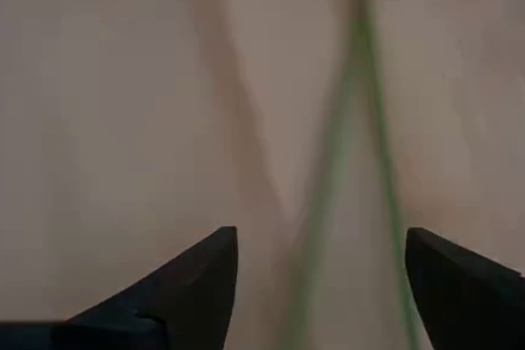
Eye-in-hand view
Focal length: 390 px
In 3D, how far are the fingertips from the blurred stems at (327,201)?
4.4 cm
